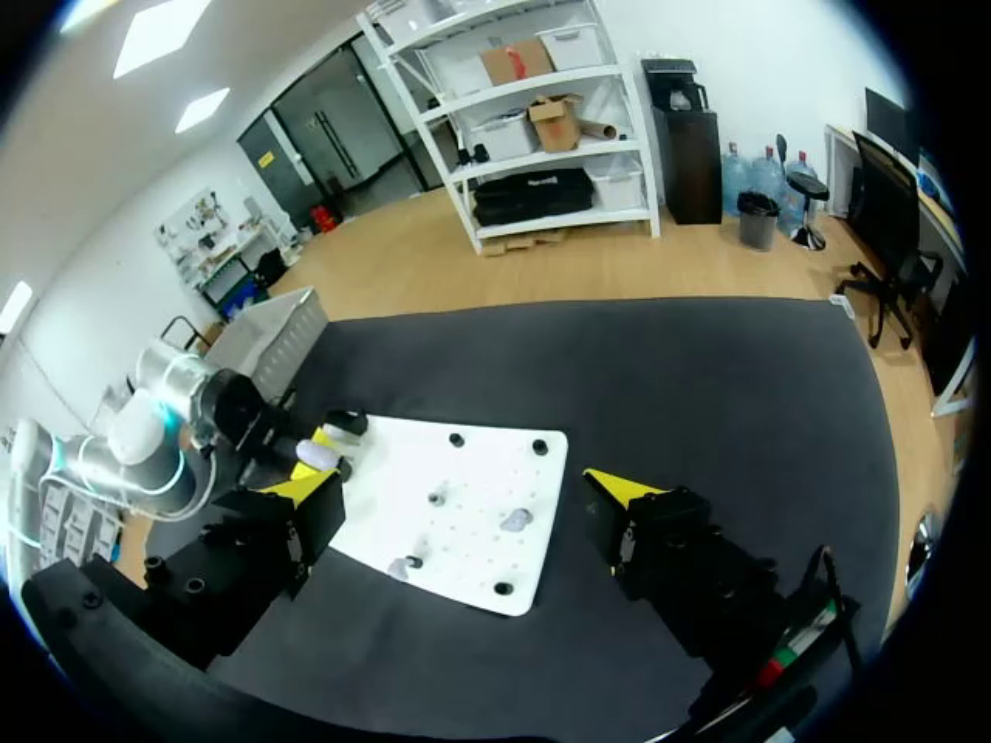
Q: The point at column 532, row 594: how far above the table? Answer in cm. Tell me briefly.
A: Measured up from the table, the point at column 532, row 594 is at 0.0 cm.
